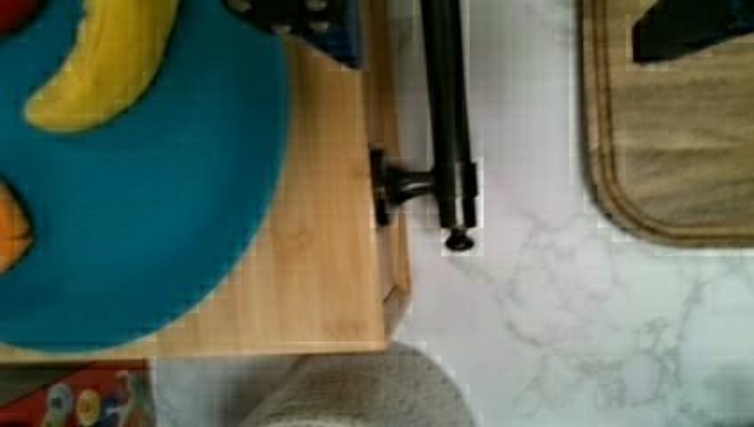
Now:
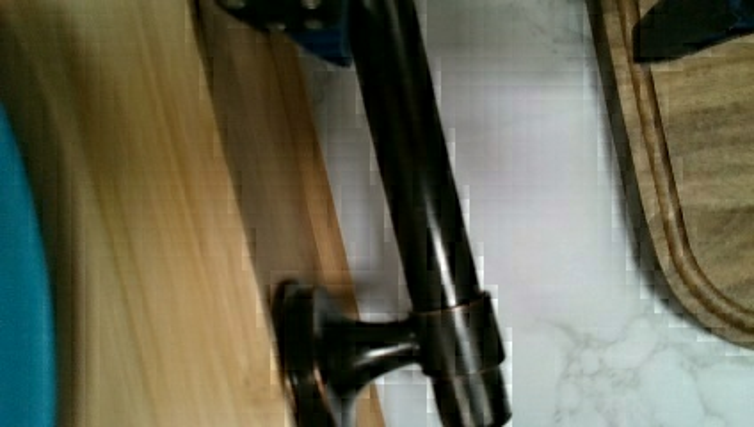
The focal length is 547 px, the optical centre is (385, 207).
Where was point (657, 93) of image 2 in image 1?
[609, 72]
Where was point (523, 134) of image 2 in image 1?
[524, 89]
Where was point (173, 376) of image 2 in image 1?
[322, 160]
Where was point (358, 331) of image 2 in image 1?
[404, 177]
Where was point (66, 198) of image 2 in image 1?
[285, 74]
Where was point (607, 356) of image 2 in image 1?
[555, 237]
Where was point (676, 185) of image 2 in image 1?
[612, 131]
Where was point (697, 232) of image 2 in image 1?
[622, 162]
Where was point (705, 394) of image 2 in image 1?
[615, 270]
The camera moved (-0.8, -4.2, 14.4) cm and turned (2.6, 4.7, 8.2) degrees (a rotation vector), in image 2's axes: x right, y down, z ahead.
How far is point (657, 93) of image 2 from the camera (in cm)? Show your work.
Same point in image 1: (609, 72)
Lens distortion: small
With the camera's turn undone = (609, 72) rotated by (-2.6, -4.7, -8.2) degrees = (537, 75)
Disparity in x = 537 - 657 = -120 px
Pixels from centre = 537 - 385 = 152 px
Depth = (focal length × move right - pixels from centre × move ahead) / disparity = (547 × (-0.8) - 152 × 14.4) / (-120) = (-437.6 - 2188.8) / (-120) = -2626.4 / (-120) = 21.9 cm
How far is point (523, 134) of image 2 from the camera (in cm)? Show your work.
Same point in image 1: (524, 89)
Lens distortion: small
With the camera's turn undone = (524, 89) rotated by (-2.6, -4.7, -8.2) degrees = (460, 101)
Disparity in x = 460 - 523 = -63 px
Pixels from centre = 460 - 385 = 75 px
Depth = (focal length × move right - pixels from centre × move ahead) / disparity = (547 × (-0.8) - 75 × 14.4) / (-63) = (-437.6 - 1080) / (-63) = -1517.6 / (-63) = 24.1 cm
